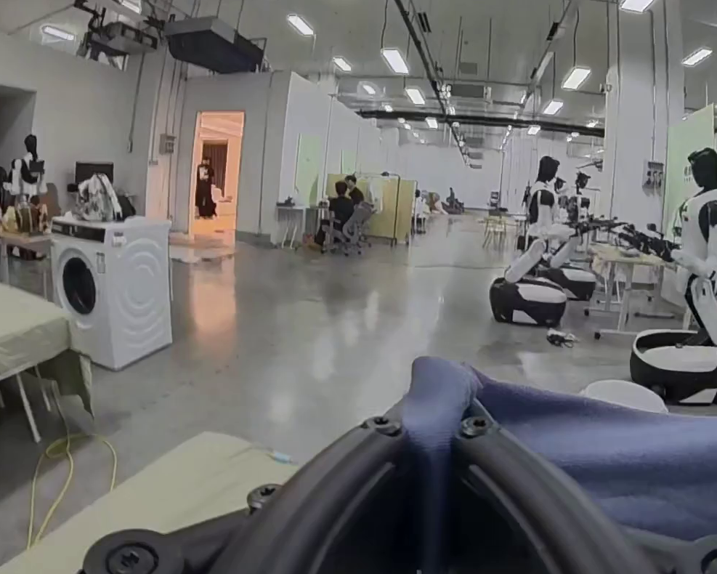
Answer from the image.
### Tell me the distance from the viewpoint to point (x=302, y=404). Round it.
2.2 m

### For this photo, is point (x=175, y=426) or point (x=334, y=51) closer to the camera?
Point (x=175, y=426)

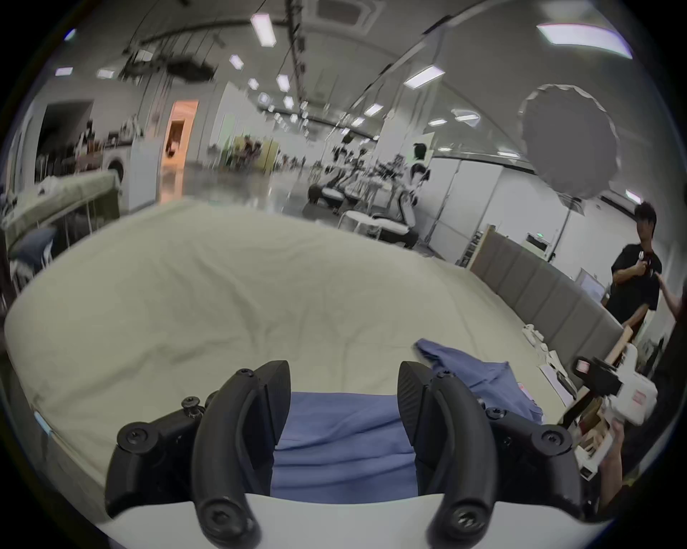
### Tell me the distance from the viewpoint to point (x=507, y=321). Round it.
0.7 m

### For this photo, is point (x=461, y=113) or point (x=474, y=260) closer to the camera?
Point (x=474, y=260)

